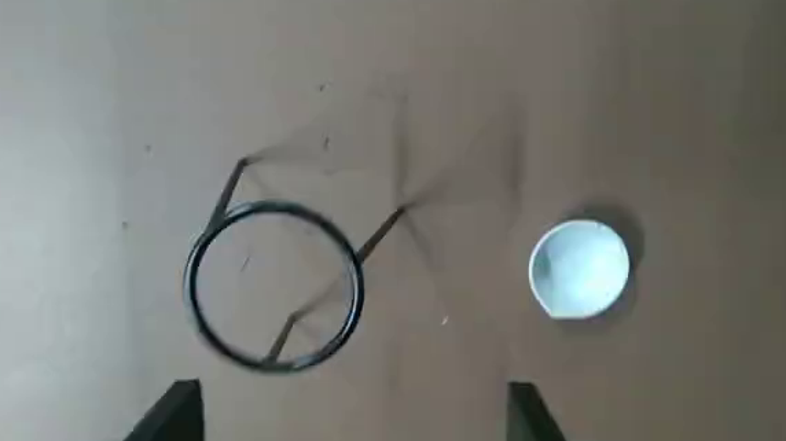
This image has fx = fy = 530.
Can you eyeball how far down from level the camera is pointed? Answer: around 78 degrees
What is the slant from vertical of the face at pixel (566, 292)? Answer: around 71 degrees
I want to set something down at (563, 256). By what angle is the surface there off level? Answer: around 7 degrees
